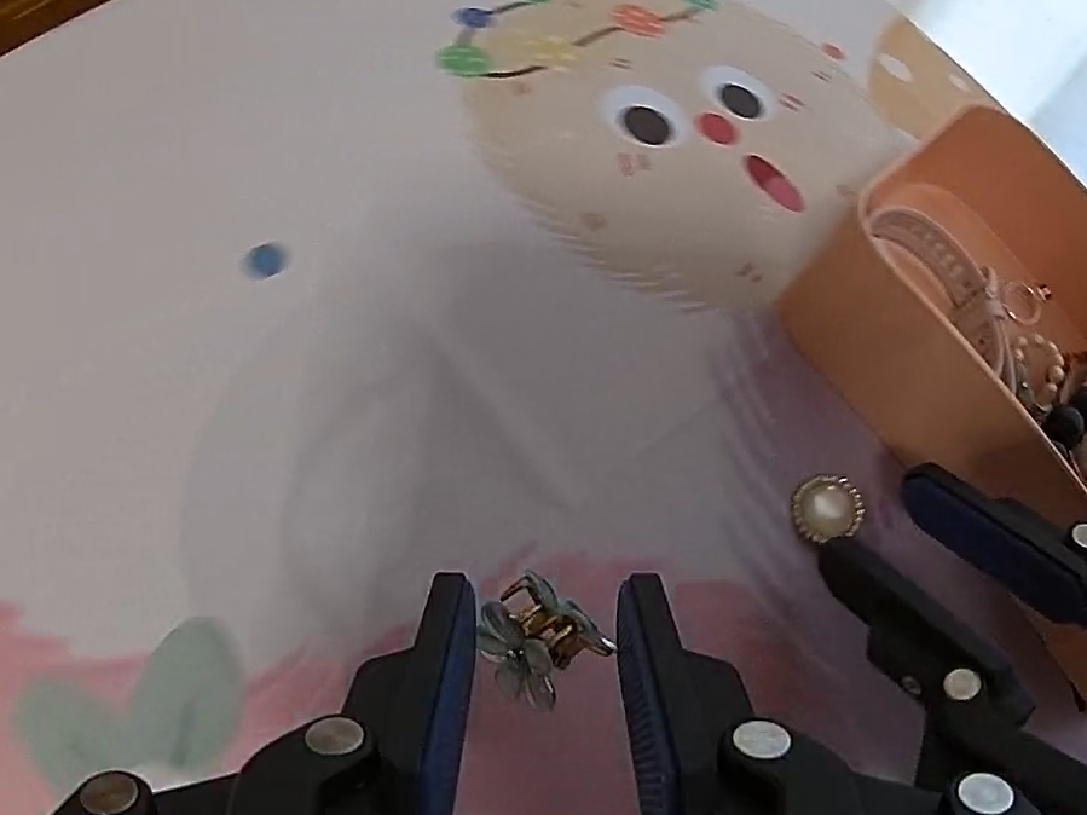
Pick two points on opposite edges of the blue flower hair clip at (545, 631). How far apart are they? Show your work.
True size ≈ 1.8 cm
Edge pixels: (497, 674), (576, 604)
Size in pixels = sqrt((576 - 497)^2 + (674 - 604)^2) = 106 px
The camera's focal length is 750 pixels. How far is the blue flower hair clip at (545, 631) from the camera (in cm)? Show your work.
Depth = focal length * true size / size in pixels = 750 * 1.8 / 106 = 12.7 cm
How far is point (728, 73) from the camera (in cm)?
25.2
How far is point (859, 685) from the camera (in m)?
0.167
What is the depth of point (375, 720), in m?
0.082
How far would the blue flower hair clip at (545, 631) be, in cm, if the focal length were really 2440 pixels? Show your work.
Depth = focal length * true size / size in pixels = 2440 * 1.8 / 106 = 41.4 cm
